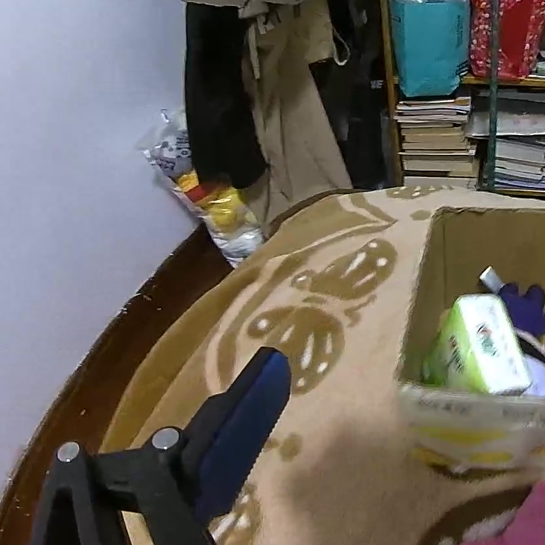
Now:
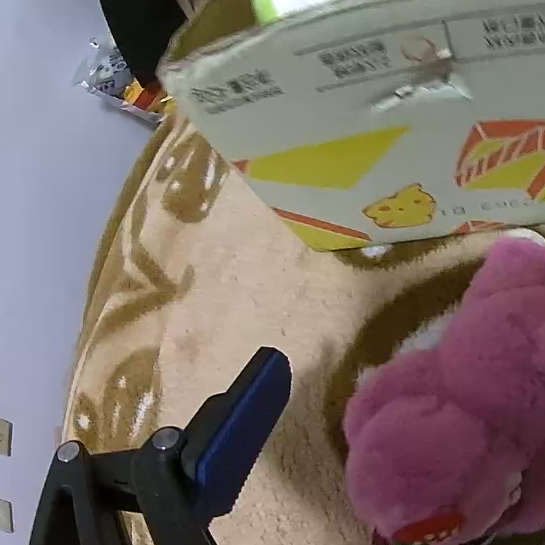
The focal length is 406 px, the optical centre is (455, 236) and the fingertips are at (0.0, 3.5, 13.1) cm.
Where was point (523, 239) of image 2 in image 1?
out of view
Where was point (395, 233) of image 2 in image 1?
[477, 464]
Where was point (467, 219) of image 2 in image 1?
[524, 464]
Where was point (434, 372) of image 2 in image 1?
out of view
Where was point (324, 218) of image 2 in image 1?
[442, 452]
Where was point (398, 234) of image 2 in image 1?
[478, 464]
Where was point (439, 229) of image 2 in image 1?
[505, 466]
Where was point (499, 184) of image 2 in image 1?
out of view
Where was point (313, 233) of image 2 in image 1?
[427, 456]
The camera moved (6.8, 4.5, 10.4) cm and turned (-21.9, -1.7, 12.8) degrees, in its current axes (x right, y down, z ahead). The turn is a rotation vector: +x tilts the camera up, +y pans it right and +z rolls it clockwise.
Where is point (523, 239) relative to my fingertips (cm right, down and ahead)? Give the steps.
In image 1: out of view, so can't triangulate
Depth by eye ≈ 14.4 cm
Right of the camera = (x − centre x) × depth ÷ focal length = (523 − 455) × 14.4 ÷ 406 = 2.4 cm
Down from the camera = (y − centre y) × depth ÷ focal length = (239 − 236) × 14.4 ÷ 406 = 0.1 cm
From the fingertips = (right, down, depth) − fingertips = (2.4, 0.1, 14.4) − (0.0, 3.5, 13.1) = (2.4, -3.4, 1.3) cm
Between the fingers? no
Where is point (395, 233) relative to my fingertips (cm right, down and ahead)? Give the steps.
In image 1: (477, 464)
Lens distortion: too large to triangulate
Depth by eye ≈ 16.4 cm
Right of the camera = (x − centre x) × depth ÷ focal length = (395 − 455) × 16.4 ÷ 406 = -2.4 cm
Down from the camera = (y − centre y) × depth ÷ focal length = (233 − 236) × 16.4 ÷ 406 = -0.1 cm
From the fingertips = (right, down, depth) − fingertips = (-2.4, -0.1, 16.4) − (0.0, 3.5, 13.1) = (-2.4, -3.6, 3.3) cm
Between the fingers? no
